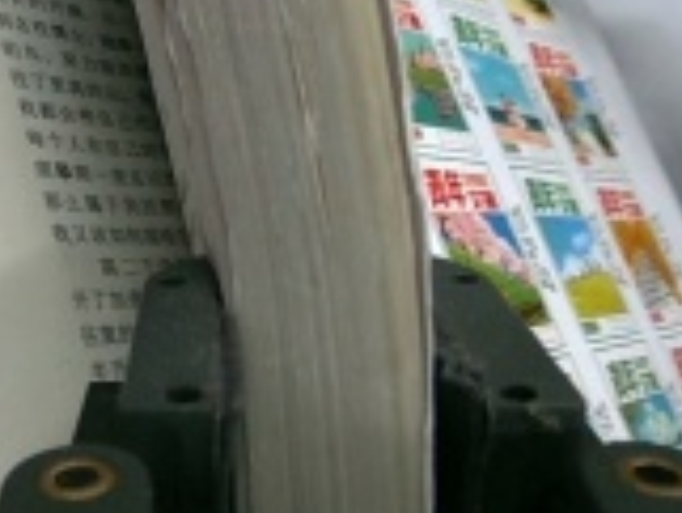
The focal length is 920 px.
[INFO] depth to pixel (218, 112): 9.1 centimetres
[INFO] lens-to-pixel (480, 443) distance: 7.7 centimetres
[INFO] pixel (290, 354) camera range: 8.5 centimetres
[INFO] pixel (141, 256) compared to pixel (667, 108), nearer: pixel (141, 256)
